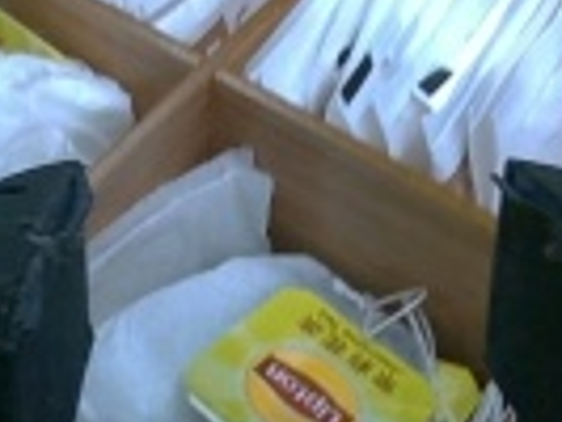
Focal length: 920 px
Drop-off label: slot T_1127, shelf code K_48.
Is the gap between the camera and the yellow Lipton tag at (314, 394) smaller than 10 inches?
yes
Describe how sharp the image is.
Blurry and low resolution.
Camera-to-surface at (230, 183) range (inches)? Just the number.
5.7
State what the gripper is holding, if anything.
Nothing; the jaws are open.
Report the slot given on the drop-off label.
The slot on the label is T_1127.
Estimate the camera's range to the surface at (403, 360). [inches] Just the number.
5.4
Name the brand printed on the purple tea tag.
The tag is yellow; it says Lipton.
